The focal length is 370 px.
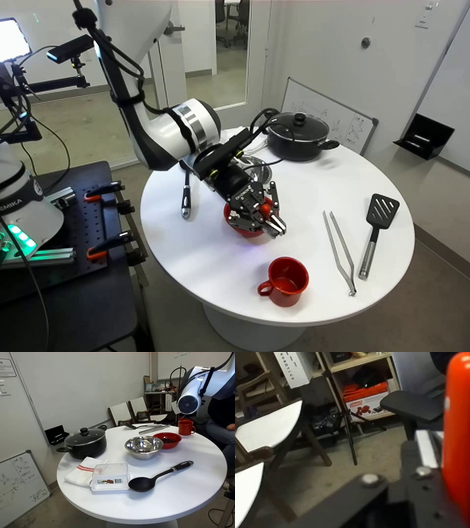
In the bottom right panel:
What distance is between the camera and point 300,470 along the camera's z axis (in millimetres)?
2377

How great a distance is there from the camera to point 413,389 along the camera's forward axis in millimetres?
1309

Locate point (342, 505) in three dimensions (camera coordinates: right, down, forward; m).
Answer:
(-0.003, 0.019, 0.108)

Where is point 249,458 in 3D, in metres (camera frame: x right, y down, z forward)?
(-0.442, 0.079, 1.607)

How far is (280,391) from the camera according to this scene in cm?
216.5

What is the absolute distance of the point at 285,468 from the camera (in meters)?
2.49

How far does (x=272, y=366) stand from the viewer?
90.49 inches

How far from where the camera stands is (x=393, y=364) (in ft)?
7.22

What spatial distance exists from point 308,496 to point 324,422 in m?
0.59

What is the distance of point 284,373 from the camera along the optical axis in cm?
217.4

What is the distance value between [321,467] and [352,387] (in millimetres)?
570

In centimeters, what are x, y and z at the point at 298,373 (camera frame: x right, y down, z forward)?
(-31.7, -39.5, 216.3)

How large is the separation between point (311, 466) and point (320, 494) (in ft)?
1.15

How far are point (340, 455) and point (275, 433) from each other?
0.61 m

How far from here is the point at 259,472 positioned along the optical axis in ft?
4.90

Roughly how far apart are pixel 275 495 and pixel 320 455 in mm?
660

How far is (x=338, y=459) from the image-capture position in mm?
2328

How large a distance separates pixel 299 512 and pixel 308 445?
704 mm
